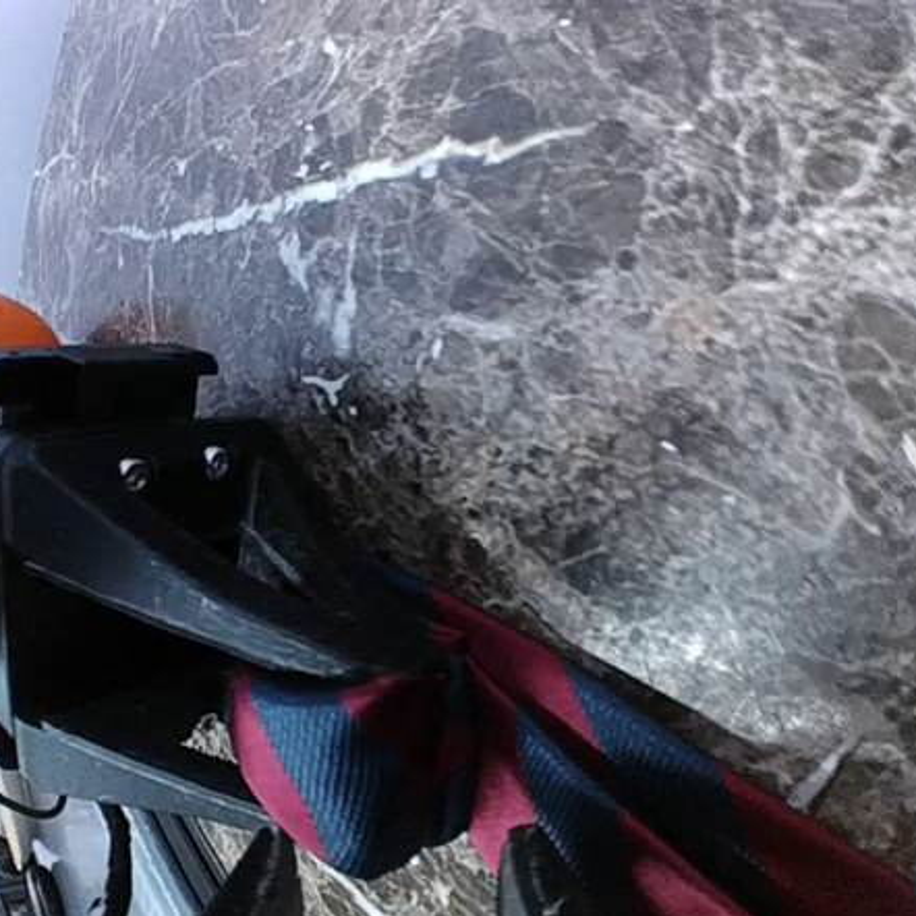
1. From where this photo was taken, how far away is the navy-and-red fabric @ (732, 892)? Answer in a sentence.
As far as I can tell, the navy-and-red fabric @ (732, 892) is 0.081 m from the camera.
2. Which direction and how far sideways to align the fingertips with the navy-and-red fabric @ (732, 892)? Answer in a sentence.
I need to move sideways to line up with the navy-and-red fabric @ (732, 892), and the move is 0.046 m right.
